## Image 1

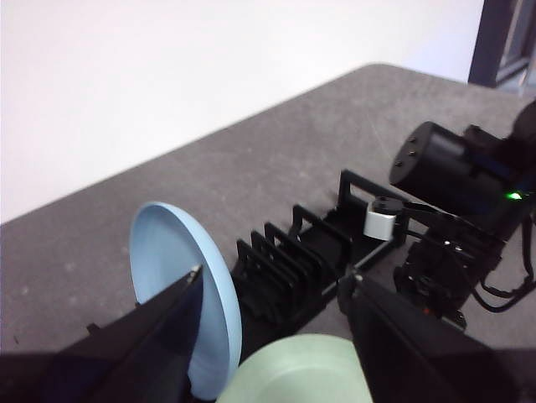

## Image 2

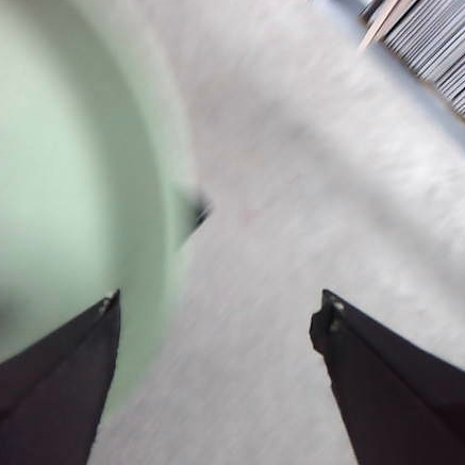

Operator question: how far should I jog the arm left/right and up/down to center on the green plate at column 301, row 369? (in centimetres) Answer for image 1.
3.0 centimetres to the right; 25.4 centimetres down
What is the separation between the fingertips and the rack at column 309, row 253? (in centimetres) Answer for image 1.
34.6 centimetres
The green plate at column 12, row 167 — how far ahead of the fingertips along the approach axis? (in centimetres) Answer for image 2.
9.8 centimetres
